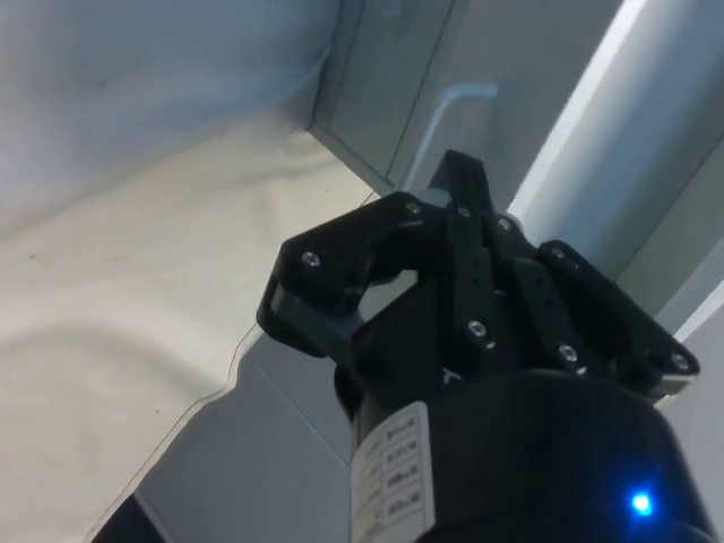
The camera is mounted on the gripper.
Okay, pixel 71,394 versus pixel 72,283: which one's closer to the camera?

Pixel 72,283, by the look of it.

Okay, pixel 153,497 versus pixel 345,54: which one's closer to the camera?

Pixel 345,54, by the look of it.

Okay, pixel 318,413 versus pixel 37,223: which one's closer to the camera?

Pixel 37,223, by the look of it.

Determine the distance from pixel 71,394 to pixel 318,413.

Somewhere around 32.9 inches.

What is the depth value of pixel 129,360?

Approximately 26.4 inches.

